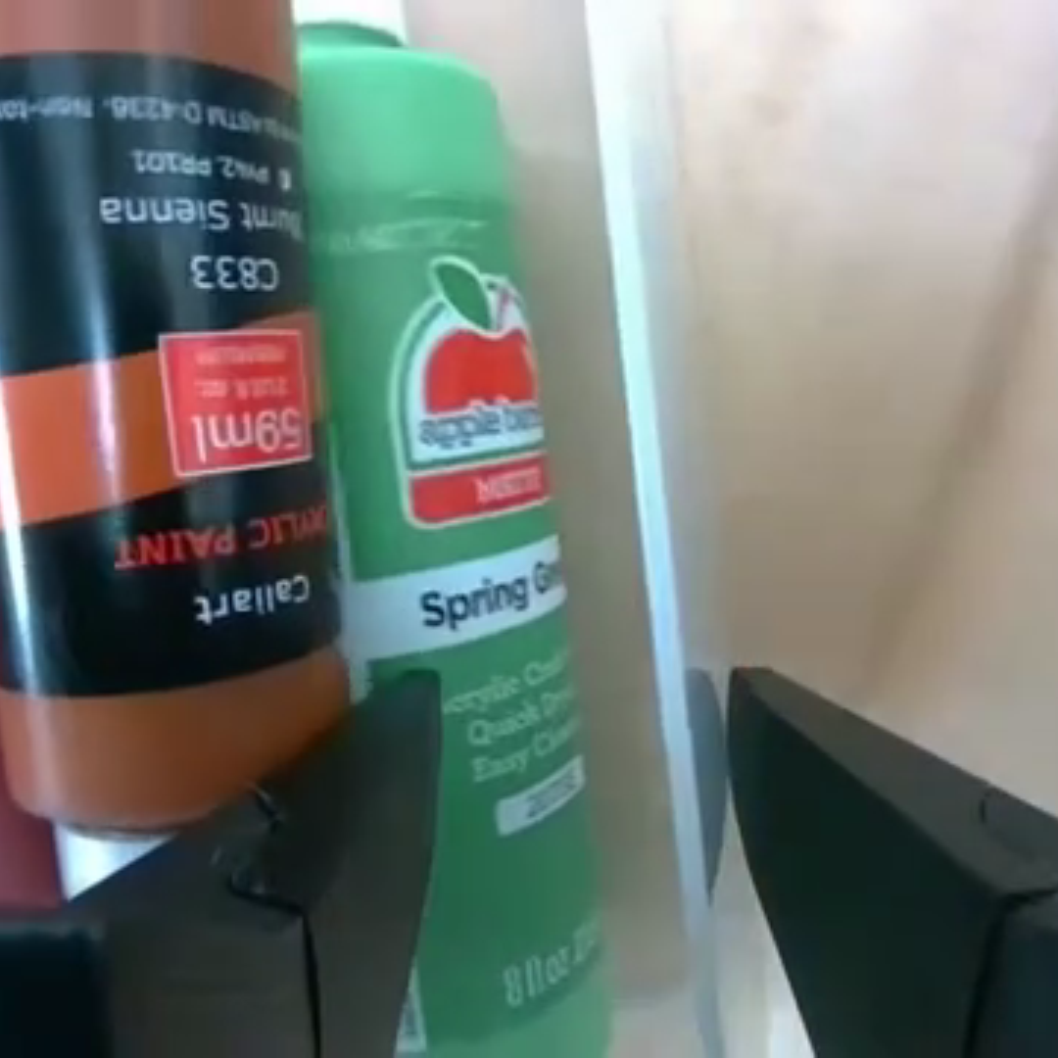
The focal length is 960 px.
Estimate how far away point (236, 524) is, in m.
0.092
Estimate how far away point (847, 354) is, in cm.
13.8
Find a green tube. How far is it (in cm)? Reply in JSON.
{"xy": [436, 421], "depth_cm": 11.2}
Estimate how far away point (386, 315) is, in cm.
10.9
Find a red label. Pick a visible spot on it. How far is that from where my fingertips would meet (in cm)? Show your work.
Where the fingertips would meet: pixel (587, 705), depth ~ 11.0 cm
Red label: pixel (239, 407), depth ~ 9.2 cm
Ahead = object depth - fingertip depth = 9.2 - 11.0 = -1.8 cm
Right of the fingertips ~ -3.5 cm
Down from the fingertips ~ -3.2 cm
Straight-line distance = sqrt(ahead**2 + right**2 + down**2) = sqrt((-1.8)**2 + (-3.5)**2 + (-3.2)**2) = 5.1 cm
